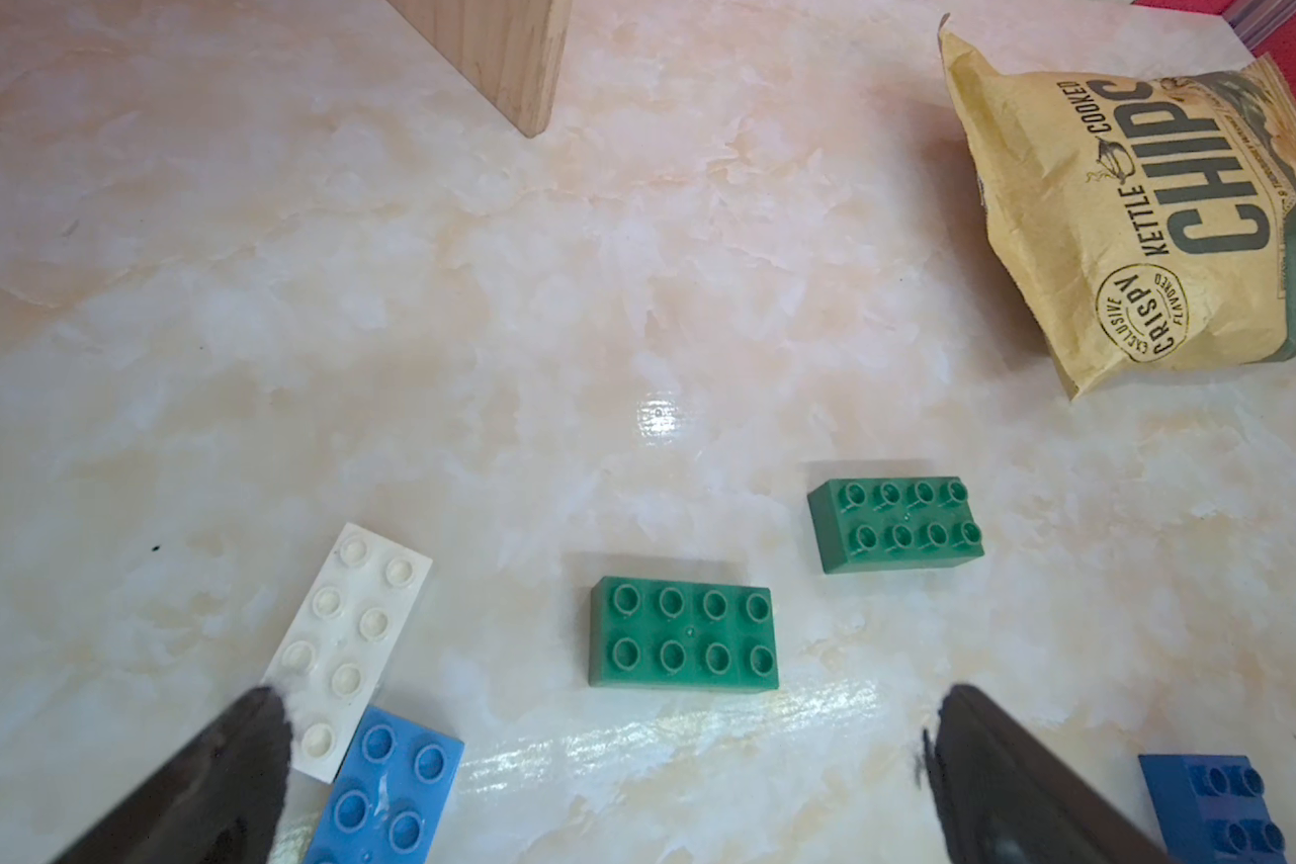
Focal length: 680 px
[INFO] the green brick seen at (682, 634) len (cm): 6.6
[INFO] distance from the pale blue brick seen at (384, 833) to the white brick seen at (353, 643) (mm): 49
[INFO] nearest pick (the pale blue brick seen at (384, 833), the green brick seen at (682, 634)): pale blue brick
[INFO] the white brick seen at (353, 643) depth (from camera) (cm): 21.1
